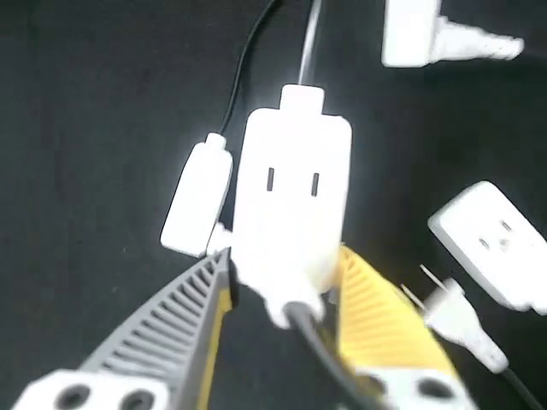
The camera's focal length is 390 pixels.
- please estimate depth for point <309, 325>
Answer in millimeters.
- 89mm
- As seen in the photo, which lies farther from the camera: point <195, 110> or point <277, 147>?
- point <195, 110>
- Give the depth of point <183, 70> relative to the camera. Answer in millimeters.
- 212mm
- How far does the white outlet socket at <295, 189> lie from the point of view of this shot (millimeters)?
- 116mm
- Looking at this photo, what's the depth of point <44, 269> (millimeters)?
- 204mm
